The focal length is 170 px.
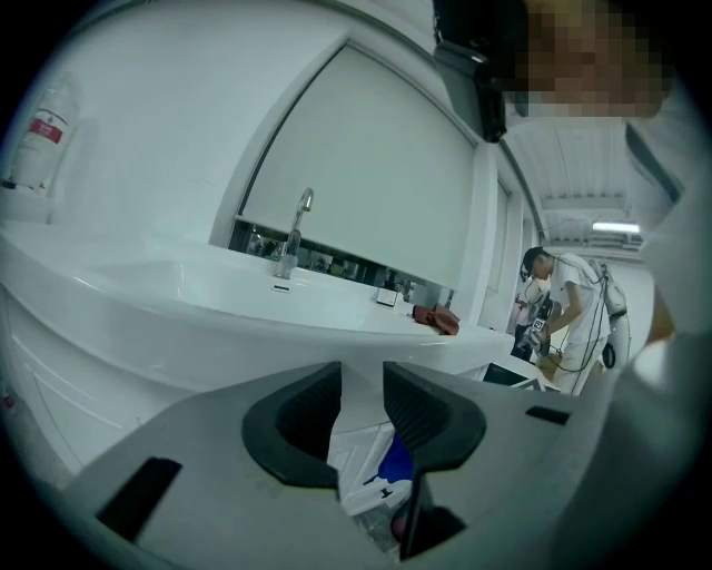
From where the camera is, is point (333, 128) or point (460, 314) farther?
point (460, 314)

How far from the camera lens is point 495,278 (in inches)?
68.55

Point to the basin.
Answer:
(223, 288)

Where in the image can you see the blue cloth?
(398,458)

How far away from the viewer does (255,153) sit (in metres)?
0.529

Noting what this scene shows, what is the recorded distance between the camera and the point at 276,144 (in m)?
0.612

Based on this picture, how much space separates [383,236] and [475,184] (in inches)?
51.22

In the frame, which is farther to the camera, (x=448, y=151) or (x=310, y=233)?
(x=448, y=151)

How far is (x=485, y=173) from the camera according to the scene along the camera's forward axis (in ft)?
4.060

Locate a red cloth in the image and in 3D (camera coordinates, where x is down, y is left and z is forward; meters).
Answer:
(435,318), at (0.084, -0.187, 0.378)

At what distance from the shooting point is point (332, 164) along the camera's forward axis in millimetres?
740

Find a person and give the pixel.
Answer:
(567, 312)

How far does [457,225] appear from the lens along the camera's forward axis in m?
1.221

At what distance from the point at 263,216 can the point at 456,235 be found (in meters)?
1.349

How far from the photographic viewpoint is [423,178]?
3.319 feet

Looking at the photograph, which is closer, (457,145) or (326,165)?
(326,165)

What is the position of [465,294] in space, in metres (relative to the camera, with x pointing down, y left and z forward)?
(0.084, -0.876, 1.226)

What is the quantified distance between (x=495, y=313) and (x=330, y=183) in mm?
2311

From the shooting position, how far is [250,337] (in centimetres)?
9.4

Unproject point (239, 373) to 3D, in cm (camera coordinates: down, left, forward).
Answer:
(5.4, 7.1, 8.2)

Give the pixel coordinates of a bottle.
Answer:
(40, 138)

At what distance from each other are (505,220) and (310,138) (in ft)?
8.501
